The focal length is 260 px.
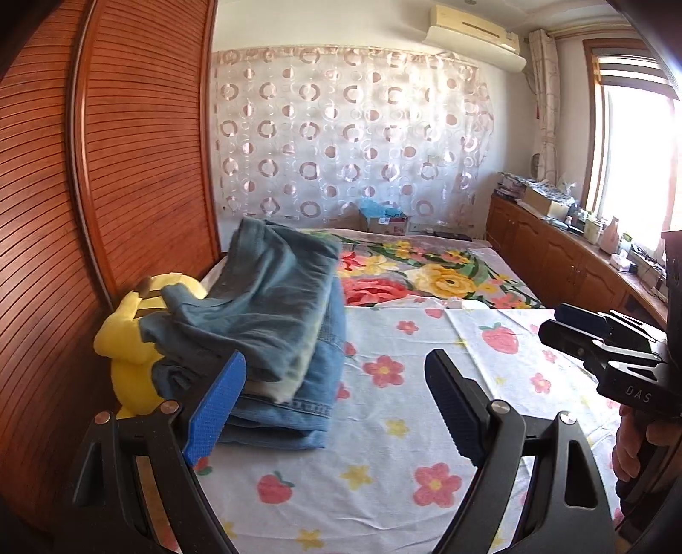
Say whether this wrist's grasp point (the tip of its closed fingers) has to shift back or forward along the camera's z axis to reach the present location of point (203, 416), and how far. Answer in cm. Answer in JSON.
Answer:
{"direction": "back", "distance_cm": 5.9}

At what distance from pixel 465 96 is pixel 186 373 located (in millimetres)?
2343

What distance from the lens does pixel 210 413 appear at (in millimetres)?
77

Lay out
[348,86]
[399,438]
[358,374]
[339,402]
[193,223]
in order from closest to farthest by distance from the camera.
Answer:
[399,438] < [339,402] < [358,374] < [193,223] < [348,86]

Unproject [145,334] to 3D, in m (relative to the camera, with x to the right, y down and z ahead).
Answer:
(-0.179, 0.044, 0.201)

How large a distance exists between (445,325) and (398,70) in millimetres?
1974

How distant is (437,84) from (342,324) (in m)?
2.121

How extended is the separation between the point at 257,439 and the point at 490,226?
2.416 metres

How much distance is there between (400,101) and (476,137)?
2.254 ft

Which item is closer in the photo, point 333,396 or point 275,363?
point 275,363

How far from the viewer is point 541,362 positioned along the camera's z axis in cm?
32.2

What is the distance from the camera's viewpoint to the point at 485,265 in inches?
49.61

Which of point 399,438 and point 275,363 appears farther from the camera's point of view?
point 399,438

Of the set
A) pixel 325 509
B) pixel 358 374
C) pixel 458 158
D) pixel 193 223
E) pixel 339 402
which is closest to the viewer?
pixel 325 509

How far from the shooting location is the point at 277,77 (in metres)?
1.432

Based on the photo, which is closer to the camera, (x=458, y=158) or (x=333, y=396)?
(x=333, y=396)

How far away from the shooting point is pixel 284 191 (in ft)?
6.287

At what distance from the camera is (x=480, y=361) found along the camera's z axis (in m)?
0.336

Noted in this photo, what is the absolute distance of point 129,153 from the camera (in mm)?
496

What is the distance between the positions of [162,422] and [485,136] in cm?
240.7

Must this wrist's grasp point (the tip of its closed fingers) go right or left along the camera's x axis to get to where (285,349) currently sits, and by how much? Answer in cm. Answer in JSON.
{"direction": "left", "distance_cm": 3.7}

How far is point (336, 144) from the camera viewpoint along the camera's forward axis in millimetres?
1739

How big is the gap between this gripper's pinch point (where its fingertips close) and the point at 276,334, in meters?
0.094

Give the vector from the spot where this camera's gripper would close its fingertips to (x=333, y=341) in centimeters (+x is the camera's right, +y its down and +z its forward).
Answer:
(-0.1, 1.7, 12.1)

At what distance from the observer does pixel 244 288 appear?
10.92 inches

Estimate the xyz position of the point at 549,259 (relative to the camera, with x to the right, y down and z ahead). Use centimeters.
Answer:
(144.8, -18.9, 132.8)

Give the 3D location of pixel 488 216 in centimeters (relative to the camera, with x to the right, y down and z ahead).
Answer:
(138.1, -63.7, 201.5)
